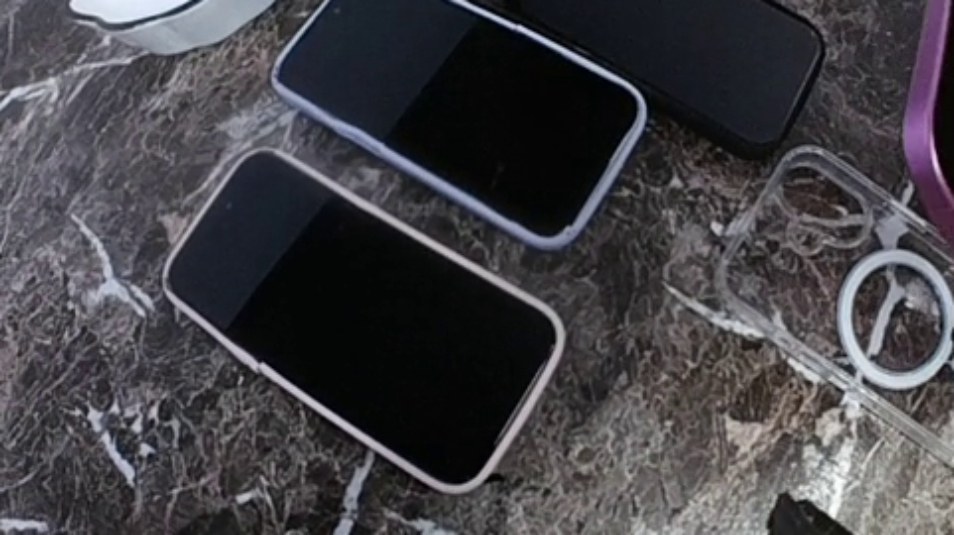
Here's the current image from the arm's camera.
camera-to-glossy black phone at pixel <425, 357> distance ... 23.3 centimetres
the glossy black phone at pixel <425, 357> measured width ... 7.5 centimetres
